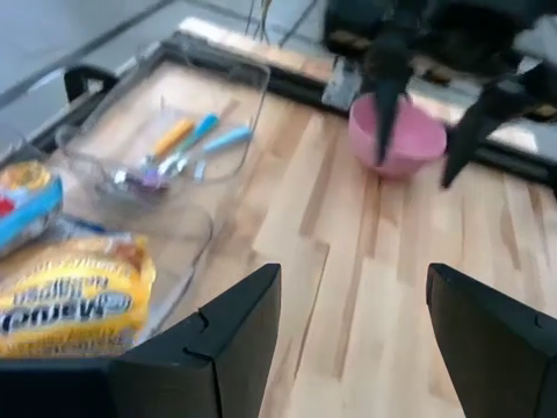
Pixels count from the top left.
**sideways move needed to align with the snack bag @ x=4, y=213 (millimetres)?**
left: 251 millimeters

**What's the approach distance from the fingertips to the snack bag @ x=4, y=213 (millimetres)?**
about 165 millimeters

